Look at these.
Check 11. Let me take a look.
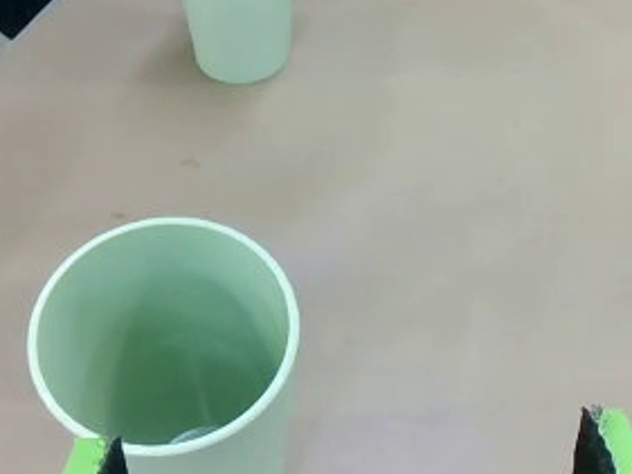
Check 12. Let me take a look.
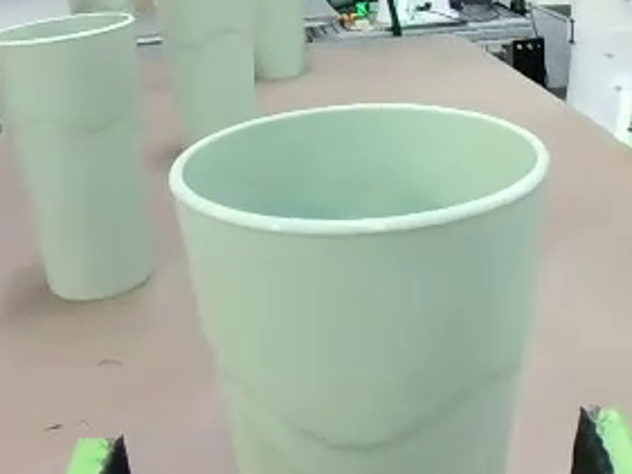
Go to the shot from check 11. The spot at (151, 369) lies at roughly 33 cm from the camera.
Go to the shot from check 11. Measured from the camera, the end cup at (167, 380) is 34 cm away.
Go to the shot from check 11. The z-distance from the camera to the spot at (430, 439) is 40 cm.
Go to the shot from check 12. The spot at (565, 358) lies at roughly 39 cm from the camera.
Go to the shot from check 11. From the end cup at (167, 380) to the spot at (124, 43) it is 32 cm.
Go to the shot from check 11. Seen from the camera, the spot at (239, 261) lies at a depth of 28 cm.
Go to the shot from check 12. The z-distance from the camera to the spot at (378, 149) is 23 cm.
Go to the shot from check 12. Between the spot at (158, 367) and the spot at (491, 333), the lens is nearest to the spot at (491, 333).
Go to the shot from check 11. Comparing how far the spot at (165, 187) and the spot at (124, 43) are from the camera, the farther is the spot at (124, 43).
